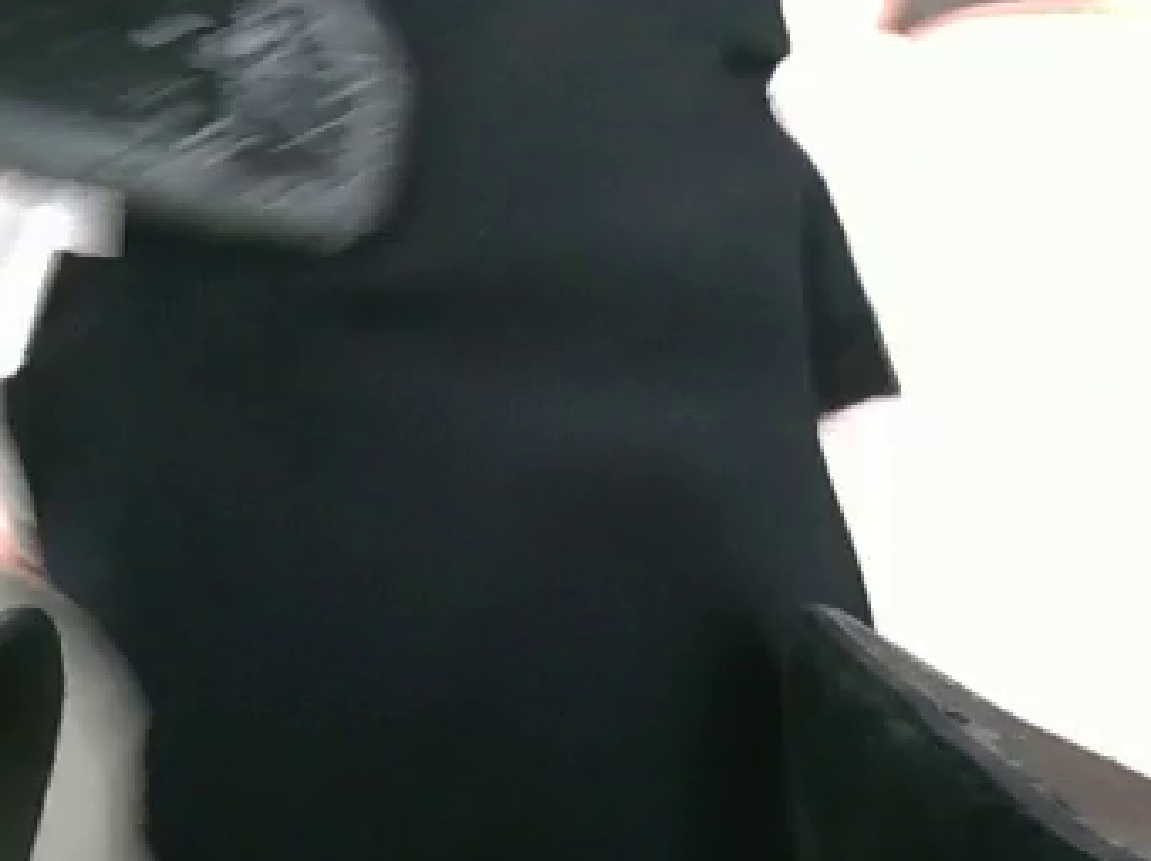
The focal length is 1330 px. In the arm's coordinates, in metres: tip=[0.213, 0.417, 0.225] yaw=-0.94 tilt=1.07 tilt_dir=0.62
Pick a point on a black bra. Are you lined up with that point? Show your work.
Black bra: pixel (487, 481)
Where the gripper would land if it went straight down: (418, 636)
Offset right in the picture ≈ 0.006 m
Offset up in the picture ≈ 0.014 m
Picture right, in the arm's axes = (cos(yaw), sin(yaw)) = (cos(-0.94), sin(-0.94)) = (0.590, -0.808)
Picture up, in the arm's axes = (-sin(yaw), cos(yaw)) = (0.808, 0.590)
Move = offset right · picture right + offset up · picture up = 0.006 · (0.590, -0.808) + 0.014 · (0.808, 0.590) = (0.015, 0.003) m
New position = tip + move = (0.213, 0.417) + (0.015, 0.003) = (0.228, 0.420) m
Distance to move = √(0.015² + 0.003²) = 0.015 m
Lined up (within 0.02 m)? 0.015 < 0.02, so yes
